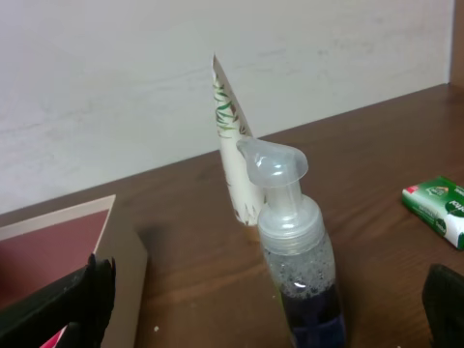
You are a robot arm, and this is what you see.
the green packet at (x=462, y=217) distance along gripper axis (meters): 0.182
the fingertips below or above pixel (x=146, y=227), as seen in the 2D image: below
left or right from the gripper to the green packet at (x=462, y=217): right
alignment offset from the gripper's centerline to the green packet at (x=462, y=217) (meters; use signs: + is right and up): [0.184, -0.091]
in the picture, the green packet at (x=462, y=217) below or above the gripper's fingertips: above
